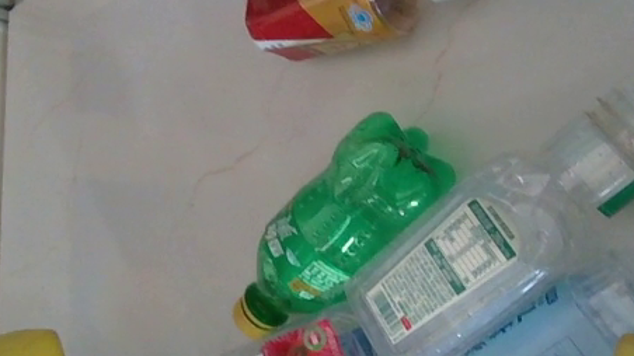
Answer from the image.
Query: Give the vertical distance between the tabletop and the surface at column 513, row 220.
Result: roughly 5.6 cm
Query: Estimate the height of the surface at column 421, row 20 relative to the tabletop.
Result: roughly 0.0 cm
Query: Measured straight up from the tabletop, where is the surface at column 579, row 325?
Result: roughly 5.6 cm
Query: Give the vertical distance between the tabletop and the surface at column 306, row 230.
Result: roughly 5.9 cm
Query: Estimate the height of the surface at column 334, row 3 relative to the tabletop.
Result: roughly 5.3 cm
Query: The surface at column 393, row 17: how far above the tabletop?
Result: roughly 3.3 cm
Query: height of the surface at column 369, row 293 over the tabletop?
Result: roughly 5.9 cm
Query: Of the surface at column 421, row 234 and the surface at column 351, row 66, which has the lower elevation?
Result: the surface at column 351, row 66
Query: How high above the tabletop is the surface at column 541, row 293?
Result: roughly 5.0 cm
